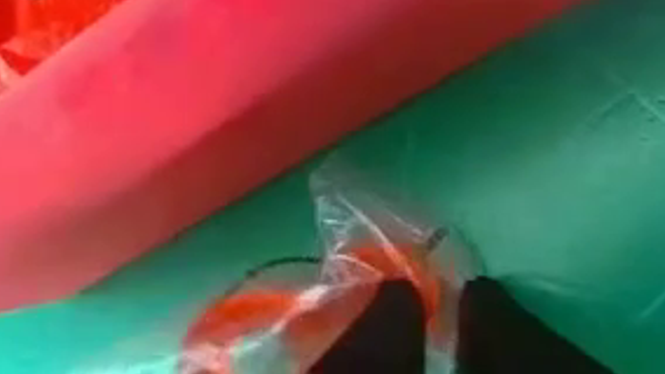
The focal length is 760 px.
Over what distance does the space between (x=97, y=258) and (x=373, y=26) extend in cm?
6.9

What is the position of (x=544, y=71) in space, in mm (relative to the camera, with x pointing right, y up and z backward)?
(32, 17, -113)

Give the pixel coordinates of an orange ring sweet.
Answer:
[244, 340]

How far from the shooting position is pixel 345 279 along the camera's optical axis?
0.122 m

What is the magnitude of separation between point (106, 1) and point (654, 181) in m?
0.077

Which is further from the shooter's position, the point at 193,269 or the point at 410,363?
the point at 193,269

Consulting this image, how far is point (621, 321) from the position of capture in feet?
0.346

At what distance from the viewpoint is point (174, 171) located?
0.338 feet

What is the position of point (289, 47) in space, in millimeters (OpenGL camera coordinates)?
(-5, 15, -80)

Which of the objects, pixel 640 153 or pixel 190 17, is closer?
pixel 190 17

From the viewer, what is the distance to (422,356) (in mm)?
85

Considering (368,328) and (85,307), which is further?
(85,307)

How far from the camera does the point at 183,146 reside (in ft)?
0.311

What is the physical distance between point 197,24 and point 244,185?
61 mm

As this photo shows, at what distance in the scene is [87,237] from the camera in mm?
113

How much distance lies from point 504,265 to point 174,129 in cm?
5.4

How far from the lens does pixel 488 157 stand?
0.381 ft

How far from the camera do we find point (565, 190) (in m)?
0.111
